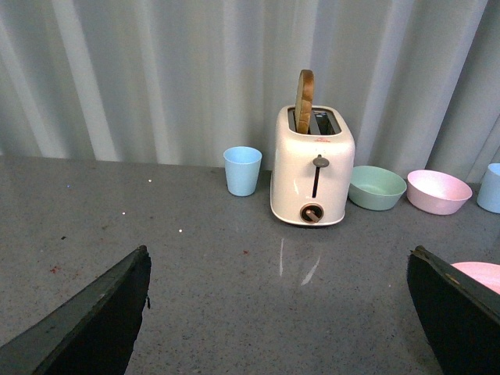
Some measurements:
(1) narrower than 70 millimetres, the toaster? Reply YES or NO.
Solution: NO
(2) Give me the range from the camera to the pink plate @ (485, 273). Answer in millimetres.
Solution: 435 millimetres
